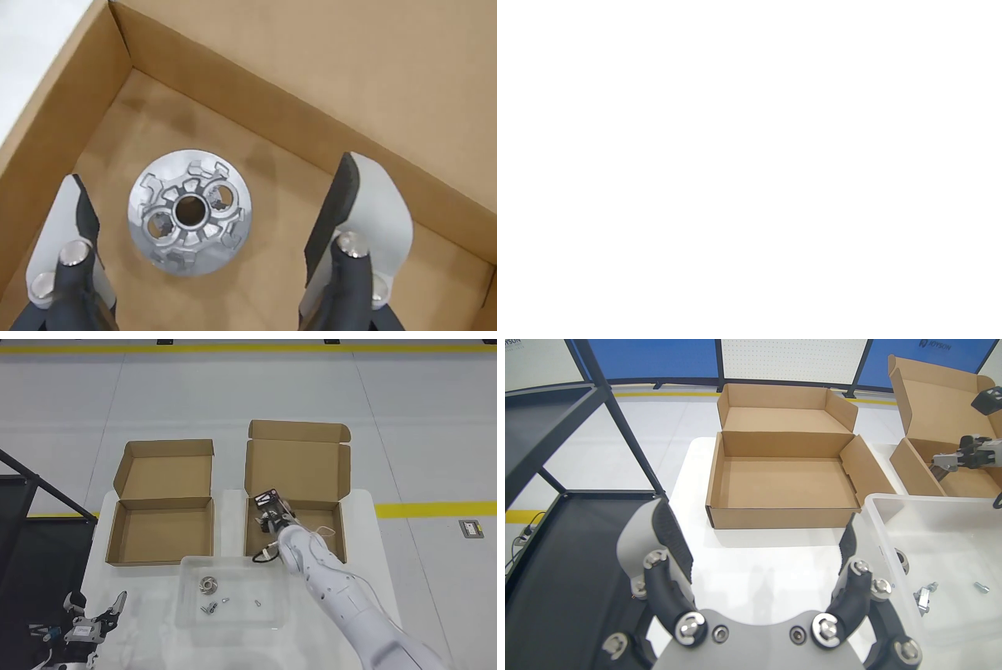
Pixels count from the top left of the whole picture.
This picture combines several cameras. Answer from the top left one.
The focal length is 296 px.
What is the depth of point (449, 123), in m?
0.133
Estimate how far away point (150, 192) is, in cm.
13.3
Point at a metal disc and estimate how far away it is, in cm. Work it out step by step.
Position in the image: (155, 205)
Edges: (189, 149), (189, 275)
Apparent span = 275 − 149 = 126 px
Real span ≈ 5.8 cm
Distance = focal length × real span ÷ apparent span = 296 × 5.8 ÷ 126 = 13.6 cm
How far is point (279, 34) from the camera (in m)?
0.129
